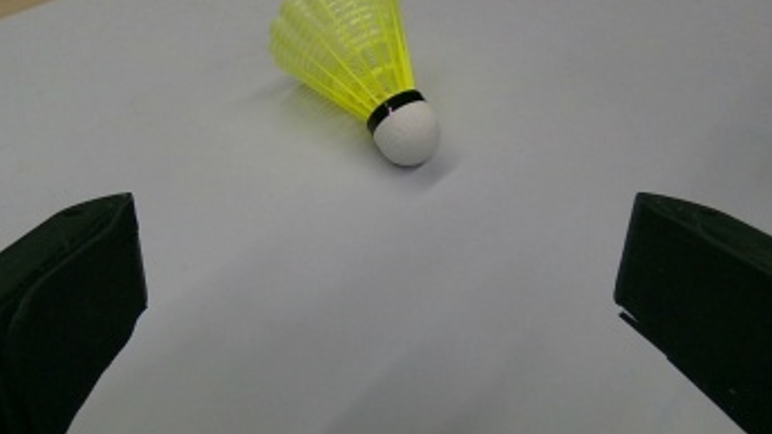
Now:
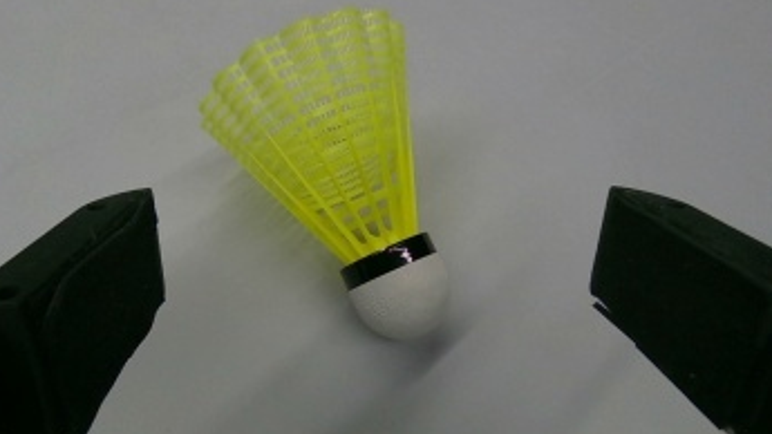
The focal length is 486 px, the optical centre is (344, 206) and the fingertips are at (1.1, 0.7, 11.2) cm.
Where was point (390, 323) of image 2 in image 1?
[398, 147]
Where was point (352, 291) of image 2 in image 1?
[374, 134]
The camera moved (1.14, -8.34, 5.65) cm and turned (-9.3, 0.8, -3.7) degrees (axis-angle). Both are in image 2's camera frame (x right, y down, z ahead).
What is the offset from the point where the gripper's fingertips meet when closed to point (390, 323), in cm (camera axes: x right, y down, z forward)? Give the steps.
Match in image 1: (398, 147)
Lens distortion: small
Corrected for the turn = (398, 147) rotated by (9.3, -0.8, 3.7) degrees = (399, 68)
Shift in y = 68 − 323 = -255 px
Pixels from centre = 68 − 206 = -138 px
Depth = (focal length × move down − pixels from centre × move ahead) ÷ shift = (486 × (-8.34) − (-138) × 5.65) ÷ (-255) = (-4053.24 − (-779.7)) ÷ (-255) = -3273.54 ÷ (-255) = 12.8 cm
Right of the camera = (x − centre x) × depth ÷ focal length = (390 − 344) × 12.8 ÷ 486 = 1.2 cm
Down from the camera = (y − centre y) × depth ÷ focal length = (323 − 206) × 12.8 ÷ 486 = 3.1 cm
From the fingertips = (right, down, depth) − fingertips = (1.2, 3.1, 12.8) − (1.1, 0.7, 11.2) = (0.1, 2.4, 1.6) cm
Between the fingers? no
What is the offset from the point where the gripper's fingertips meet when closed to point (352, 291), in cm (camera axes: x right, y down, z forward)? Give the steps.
Match in image 1: (374, 134)
Lens distortion: small
Corrected for the turn = (374, 134) rotated by (9.3, -0.8, 3.7) degrees = (376, 53)
Shift in y = 53 − 291 = -238 px
Pixels from centre = 53 − 206 = -153 px
Depth = (focal length × move down − pixels from centre × move ahead) ÷ shift = (486 × (-8.34) − (-153) × 5.65) ÷ (-238) = (-4053.24 − (-864.45)) ÷ (-238) = -3188.79 ÷ (-238) = 13.4 cm
Right of the camera = (x − centre x) × depth ÷ focal length = (352 − 344) × 13.4 ÷ 486 = 0.2 cm
Down from the camera = (y − centre y) × depth ÷ focal length = (291 − 206) × 13.4 ÷ 486 = 2.3 cm
From the fingertips = (right, down, depth) − fingertips = (0.2, 2.3, 13.4) − (1.1, 0.7, 11.2) = (-0.9, 1.6, 2.2) cm
Between the fingers? no
